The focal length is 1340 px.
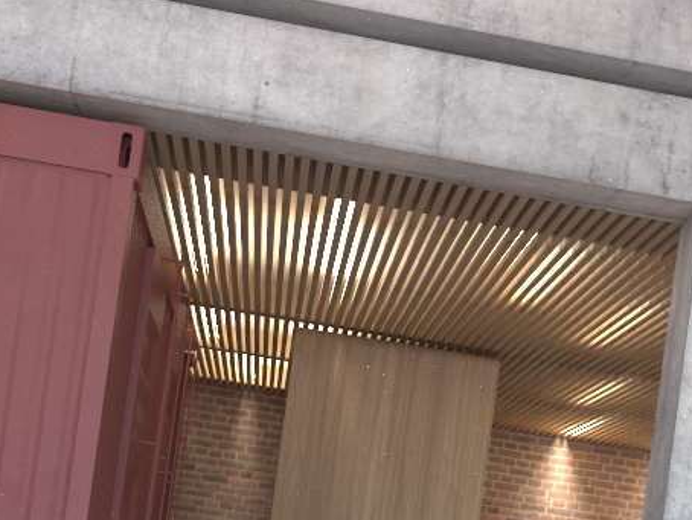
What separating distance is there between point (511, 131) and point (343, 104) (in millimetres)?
721

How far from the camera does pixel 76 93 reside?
5.89 meters

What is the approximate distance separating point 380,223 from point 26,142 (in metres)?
1.89

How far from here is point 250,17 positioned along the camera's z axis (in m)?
6.01

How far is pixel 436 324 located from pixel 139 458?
2626 mm

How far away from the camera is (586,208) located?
20.6 ft

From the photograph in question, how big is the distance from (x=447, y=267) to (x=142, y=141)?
90.3 inches

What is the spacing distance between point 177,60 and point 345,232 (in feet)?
8.10

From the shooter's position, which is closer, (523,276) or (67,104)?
(67,104)

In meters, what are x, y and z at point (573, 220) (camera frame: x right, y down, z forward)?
(1.08, -0.19, 6.49)

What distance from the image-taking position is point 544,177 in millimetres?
5968

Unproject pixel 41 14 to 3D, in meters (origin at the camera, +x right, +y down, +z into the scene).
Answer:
(-1.23, -0.96, 5.95)

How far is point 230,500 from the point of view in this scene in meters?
13.3

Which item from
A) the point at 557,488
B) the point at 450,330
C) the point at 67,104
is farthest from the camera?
the point at 557,488

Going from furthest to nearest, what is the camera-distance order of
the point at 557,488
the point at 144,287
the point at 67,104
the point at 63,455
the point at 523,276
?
the point at 557,488, the point at 523,276, the point at 144,287, the point at 67,104, the point at 63,455

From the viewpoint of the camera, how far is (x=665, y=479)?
5.72 meters

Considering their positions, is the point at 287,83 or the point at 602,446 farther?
the point at 602,446

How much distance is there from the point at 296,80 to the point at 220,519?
803 centimetres

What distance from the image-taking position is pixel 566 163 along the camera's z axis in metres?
5.96

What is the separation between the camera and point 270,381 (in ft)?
41.8

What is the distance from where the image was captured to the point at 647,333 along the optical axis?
8.56 metres

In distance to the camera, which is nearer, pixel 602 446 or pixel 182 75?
pixel 182 75

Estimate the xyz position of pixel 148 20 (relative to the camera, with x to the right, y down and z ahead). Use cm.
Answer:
(-80, -95, 597)
